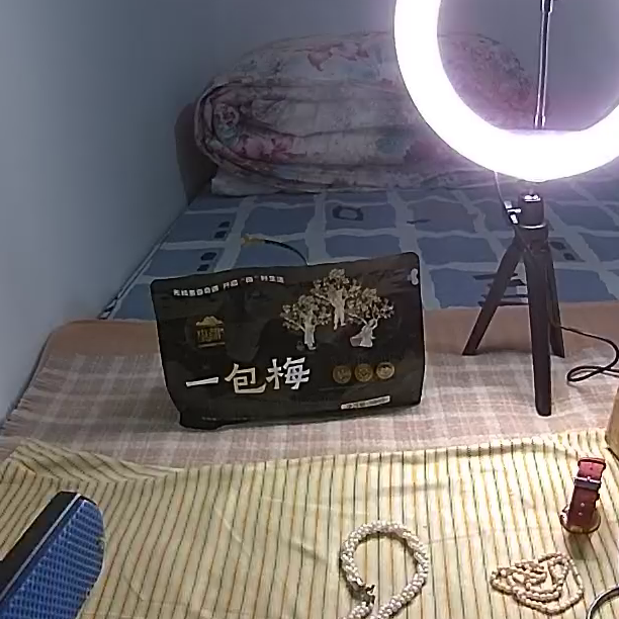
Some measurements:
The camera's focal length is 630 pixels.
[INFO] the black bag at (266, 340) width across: 0.14 metres.
